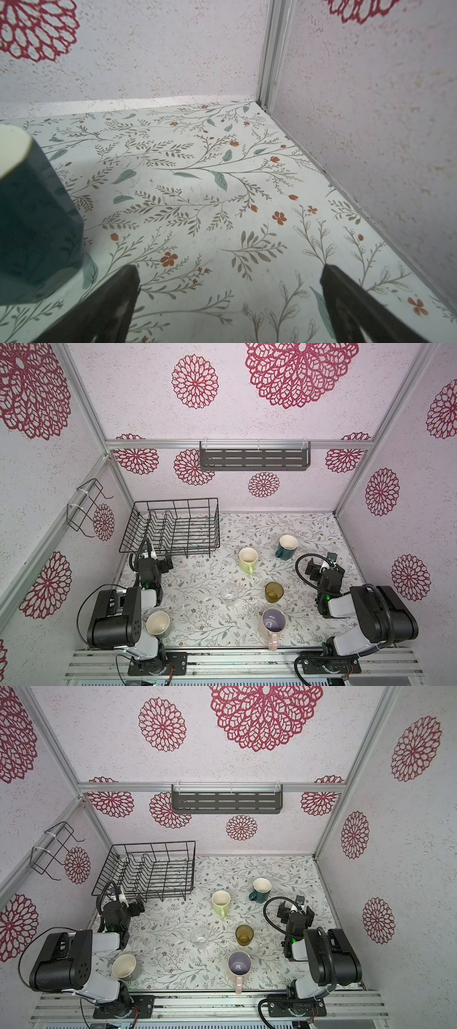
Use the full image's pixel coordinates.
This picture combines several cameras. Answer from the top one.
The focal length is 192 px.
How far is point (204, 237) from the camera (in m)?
0.204
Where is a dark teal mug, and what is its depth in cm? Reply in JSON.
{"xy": [18, 222], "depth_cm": 11.0}
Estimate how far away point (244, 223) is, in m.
0.220
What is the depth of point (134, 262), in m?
0.181
